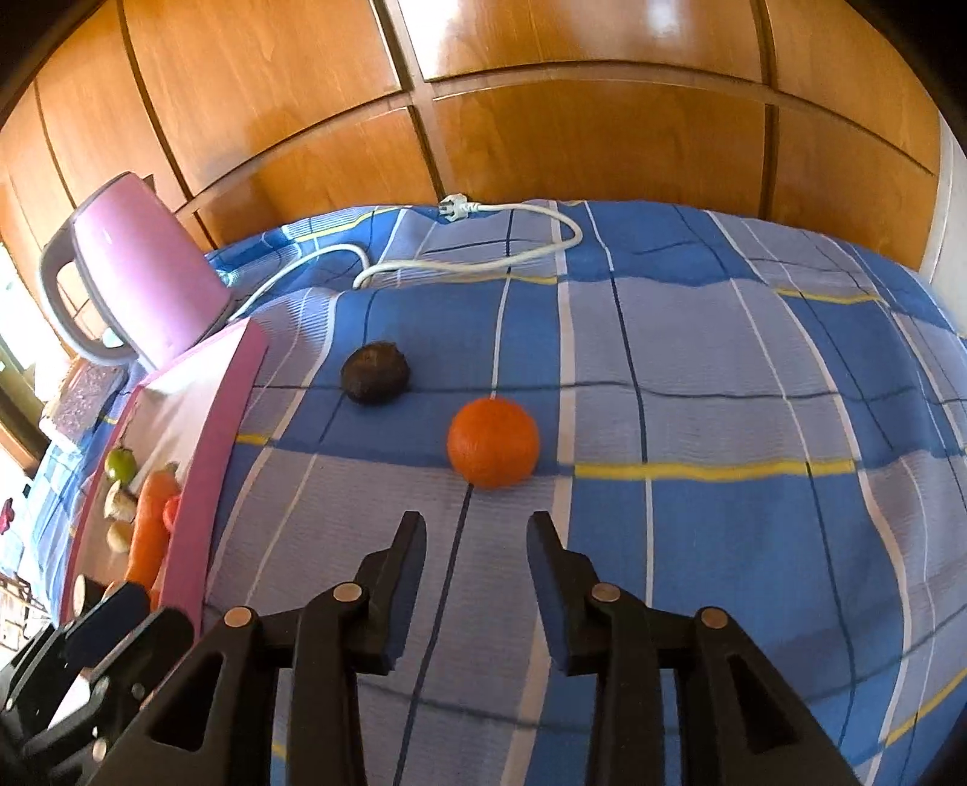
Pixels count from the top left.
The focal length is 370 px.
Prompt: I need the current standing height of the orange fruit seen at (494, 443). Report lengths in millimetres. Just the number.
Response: 28

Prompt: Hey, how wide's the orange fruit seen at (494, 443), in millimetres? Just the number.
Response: 37

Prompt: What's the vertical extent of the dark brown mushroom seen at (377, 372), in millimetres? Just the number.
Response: 18

